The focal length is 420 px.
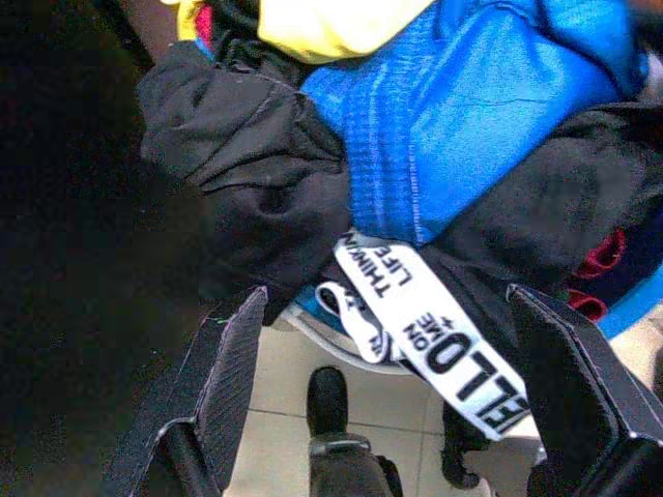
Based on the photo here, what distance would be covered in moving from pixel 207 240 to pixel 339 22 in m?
0.116

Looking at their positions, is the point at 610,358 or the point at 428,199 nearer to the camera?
the point at 610,358

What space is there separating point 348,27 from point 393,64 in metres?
0.027

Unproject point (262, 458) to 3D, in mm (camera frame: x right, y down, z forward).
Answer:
(-122, 343, 691)

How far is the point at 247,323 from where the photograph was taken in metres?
0.097

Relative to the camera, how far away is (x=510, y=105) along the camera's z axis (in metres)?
0.185

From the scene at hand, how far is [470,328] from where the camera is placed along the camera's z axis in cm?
18.7

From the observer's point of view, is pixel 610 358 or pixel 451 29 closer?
pixel 610 358

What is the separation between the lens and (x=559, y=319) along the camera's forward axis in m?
0.087

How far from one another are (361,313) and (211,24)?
0.164 meters

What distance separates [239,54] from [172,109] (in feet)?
0.167

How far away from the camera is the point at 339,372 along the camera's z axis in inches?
28.10

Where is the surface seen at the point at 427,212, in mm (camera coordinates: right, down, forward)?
(40, -16, 190)

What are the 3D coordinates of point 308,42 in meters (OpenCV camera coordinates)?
(-0.014, -0.095, 0.196)

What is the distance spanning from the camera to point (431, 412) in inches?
28.58

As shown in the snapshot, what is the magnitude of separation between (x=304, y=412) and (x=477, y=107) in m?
0.642

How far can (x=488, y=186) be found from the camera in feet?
0.610

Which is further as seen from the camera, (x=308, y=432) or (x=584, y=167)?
(x=308, y=432)

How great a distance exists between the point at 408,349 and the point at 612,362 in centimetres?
11.7

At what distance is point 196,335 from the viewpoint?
8.4 cm

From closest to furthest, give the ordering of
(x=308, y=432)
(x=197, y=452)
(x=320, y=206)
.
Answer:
(x=197, y=452), (x=320, y=206), (x=308, y=432)

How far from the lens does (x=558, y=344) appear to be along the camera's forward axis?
0.084 metres

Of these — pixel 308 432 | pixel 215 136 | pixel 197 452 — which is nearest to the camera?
pixel 197 452
